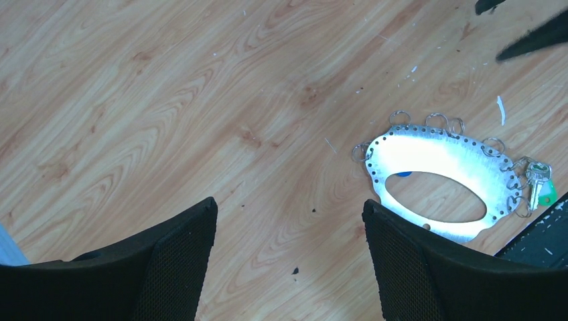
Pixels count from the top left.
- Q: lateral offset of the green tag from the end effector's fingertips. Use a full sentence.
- The off-center distance of the green tag from the gripper centerline is 0.281 m to the right.
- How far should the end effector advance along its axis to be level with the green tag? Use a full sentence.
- The approach depth from the fingertips to the green tag is about 0.096 m.
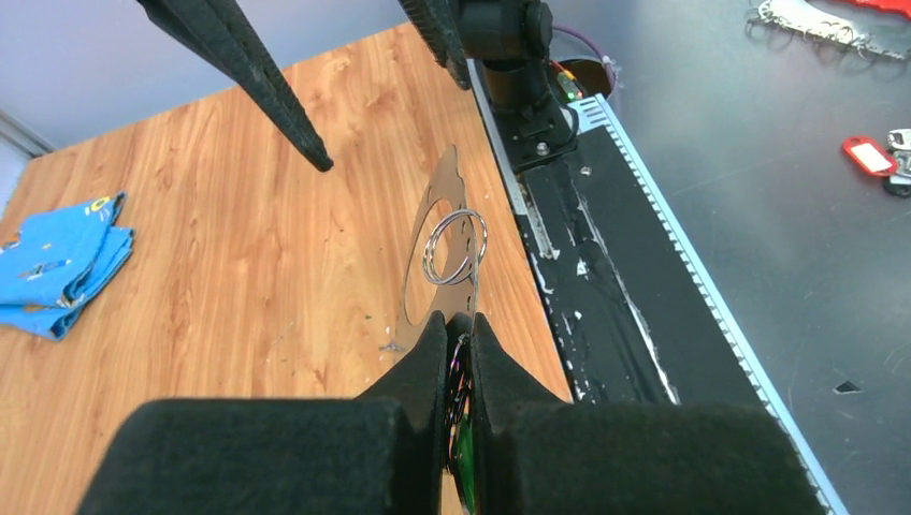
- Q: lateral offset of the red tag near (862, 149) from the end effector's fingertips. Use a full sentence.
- The off-center distance of the red tag near (862, 149) from the gripper centerline is 0.331 m to the right.
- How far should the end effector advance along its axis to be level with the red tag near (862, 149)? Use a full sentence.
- The approach depth from the fingertips to the red tag near (862, 149) is about 0.245 m.
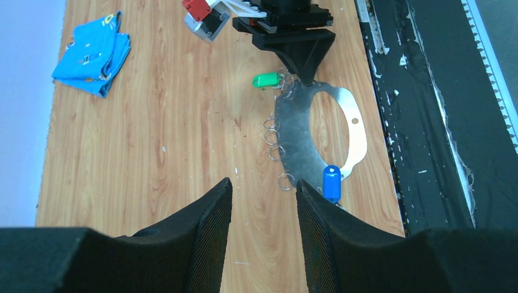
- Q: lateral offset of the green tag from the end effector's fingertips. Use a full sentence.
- The off-center distance of the green tag from the gripper centerline is 0.004 m to the right.
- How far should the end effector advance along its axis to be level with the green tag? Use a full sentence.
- The approach depth from the fingertips to the green tag is about 0.264 m.
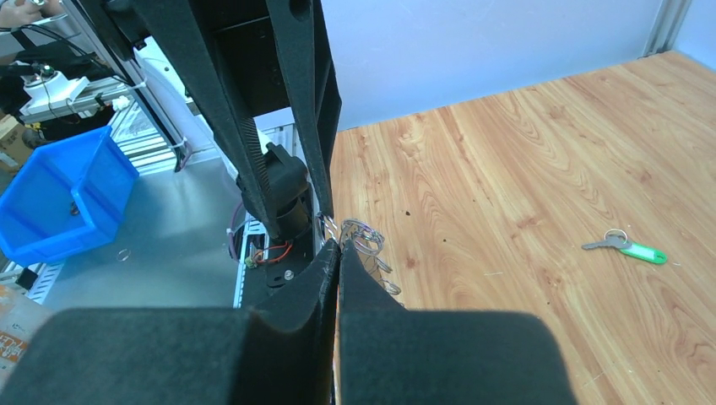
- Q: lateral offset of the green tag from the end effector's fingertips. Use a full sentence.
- The off-center distance of the green tag from the gripper centerline is 0.346 m to the right.
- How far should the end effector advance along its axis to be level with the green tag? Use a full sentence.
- The approach depth from the fingertips to the green tag is about 0.147 m.
